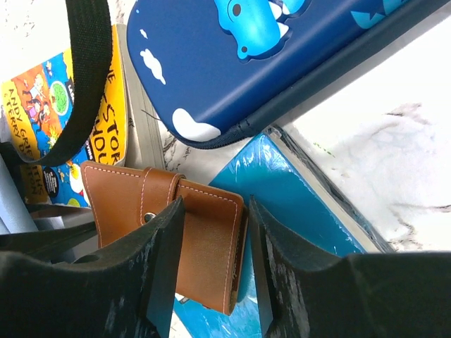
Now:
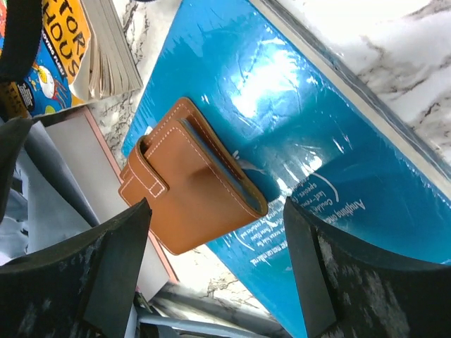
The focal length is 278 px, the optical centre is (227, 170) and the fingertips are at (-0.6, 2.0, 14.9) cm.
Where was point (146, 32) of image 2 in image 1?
[186, 157]
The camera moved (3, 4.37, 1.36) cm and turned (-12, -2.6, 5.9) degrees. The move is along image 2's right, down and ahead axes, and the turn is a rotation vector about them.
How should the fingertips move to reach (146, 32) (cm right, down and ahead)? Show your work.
Match in image 1: (186, 157)
Lens distortion: small
Without the rotation = (186, 157) rotated by (12, 2.6, -5.9) degrees = (194, 101)
Parallax in y = 101 − 32 = 69 px
Pixels from centre = 101 − 170 = -69 px
Depth = (focal length × move down − pixels from centre × move ahead) ÷ parallax = (278 × 4.37 − (-69) × 1.36) ÷ 69 = (1214.86 − (-93.84)) ÷ 69 = 1308.7 ÷ 69 = 19.0 cm
Right of the camera = (x − centre x) × depth ÷ focal length = (146 − 227) × 19.0 ÷ 278 = -5.5 cm
Down from the camera = (y − centre y) × depth ÷ focal length = (32 − 170) × 19.0 ÷ 278 = -9.4 cm
Offset = (right, down, depth) − fingertips = (-5.5, -9.4, 19.0) − (-0.6, 2.0, 14.9) = (-4.9, -11.4, 4.1) cm
Between the fingers? no
